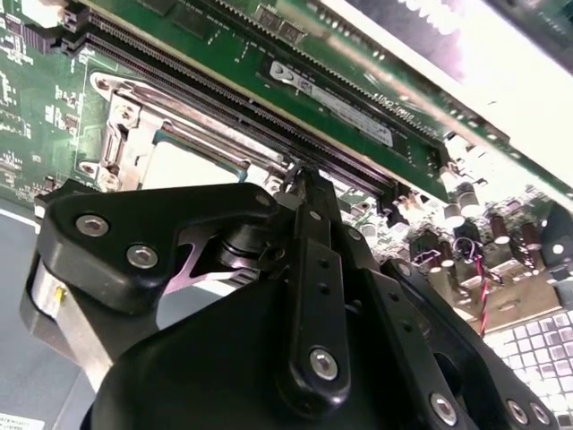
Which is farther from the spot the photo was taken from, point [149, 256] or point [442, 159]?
point [442, 159]
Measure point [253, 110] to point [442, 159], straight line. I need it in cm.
7.5
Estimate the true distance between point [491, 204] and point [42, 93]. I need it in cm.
20.5
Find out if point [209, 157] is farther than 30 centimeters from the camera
No.
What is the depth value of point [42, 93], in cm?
14.9
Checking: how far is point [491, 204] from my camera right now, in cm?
16.3
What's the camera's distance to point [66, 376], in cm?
18.4
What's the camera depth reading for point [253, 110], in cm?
14.2
